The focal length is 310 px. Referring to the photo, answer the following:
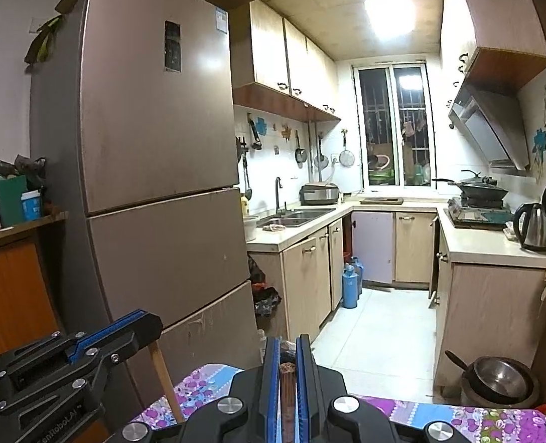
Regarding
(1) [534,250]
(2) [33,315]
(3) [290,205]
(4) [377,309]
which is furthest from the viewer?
(3) [290,205]

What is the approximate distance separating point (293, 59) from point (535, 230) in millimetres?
1858

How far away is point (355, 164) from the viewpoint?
10.146 feet

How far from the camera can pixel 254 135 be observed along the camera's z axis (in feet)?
7.641

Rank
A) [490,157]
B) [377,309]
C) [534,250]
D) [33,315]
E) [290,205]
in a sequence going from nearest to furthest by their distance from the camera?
1. [33,315]
2. [534,250]
3. [490,157]
4. [377,309]
5. [290,205]

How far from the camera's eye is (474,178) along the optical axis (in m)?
1.842

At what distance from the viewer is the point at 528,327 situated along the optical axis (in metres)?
0.966

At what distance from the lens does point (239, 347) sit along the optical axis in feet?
3.452

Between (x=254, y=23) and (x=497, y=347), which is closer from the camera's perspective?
(x=497, y=347)

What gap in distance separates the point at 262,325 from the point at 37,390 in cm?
157.4

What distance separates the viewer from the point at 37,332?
0.659 metres

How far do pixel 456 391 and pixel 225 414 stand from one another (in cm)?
164.3

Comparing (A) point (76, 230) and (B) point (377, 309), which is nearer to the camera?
(A) point (76, 230)

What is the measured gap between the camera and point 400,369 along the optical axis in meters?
1.521

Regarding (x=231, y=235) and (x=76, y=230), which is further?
(x=231, y=235)

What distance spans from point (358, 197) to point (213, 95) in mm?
2366

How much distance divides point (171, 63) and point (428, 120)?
278.3cm

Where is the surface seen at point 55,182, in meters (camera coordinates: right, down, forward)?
(-0.631, -0.138, 0.739)

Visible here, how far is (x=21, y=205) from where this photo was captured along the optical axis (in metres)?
0.637

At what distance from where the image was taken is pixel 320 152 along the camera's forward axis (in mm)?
3196

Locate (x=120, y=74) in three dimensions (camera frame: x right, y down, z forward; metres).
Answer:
(-0.383, -0.383, 0.652)

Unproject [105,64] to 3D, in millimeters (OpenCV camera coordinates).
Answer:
(-411, -402, 612)

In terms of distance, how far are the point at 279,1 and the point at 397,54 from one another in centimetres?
157.8
